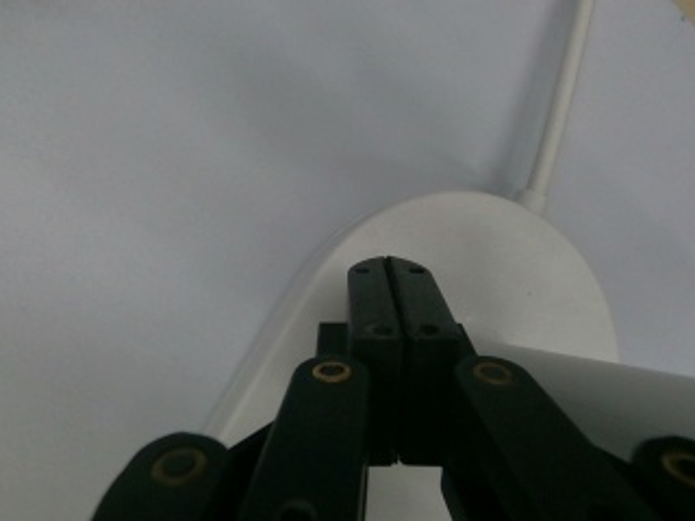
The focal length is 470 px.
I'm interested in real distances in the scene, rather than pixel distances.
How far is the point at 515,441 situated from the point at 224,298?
0.322 ft

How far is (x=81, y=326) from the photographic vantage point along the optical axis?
0.126 m

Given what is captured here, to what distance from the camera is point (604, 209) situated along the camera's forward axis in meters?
0.177

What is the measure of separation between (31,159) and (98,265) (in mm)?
34

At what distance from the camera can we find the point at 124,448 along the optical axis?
0.127 meters

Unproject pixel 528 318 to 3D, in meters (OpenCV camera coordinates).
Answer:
(0.051, 0.016, 0.135)

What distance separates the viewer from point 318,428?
5.9 centimetres

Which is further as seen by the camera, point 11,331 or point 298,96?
point 298,96

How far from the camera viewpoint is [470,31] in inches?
6.55

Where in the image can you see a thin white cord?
[561, 103]

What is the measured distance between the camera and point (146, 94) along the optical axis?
0.440 feet

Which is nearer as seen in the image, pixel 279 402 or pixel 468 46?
pixel 279 402

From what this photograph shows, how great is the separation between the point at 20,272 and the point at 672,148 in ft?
0.753

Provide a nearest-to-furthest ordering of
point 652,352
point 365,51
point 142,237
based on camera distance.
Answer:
1. point 142,237
2. point 365,51
3. point 652,352

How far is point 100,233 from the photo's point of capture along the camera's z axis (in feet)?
0.421

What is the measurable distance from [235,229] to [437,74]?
0.284 ft

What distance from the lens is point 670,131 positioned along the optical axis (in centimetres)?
18.8

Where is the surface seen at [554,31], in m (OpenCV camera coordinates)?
(0.077, -0.086, 0.177)
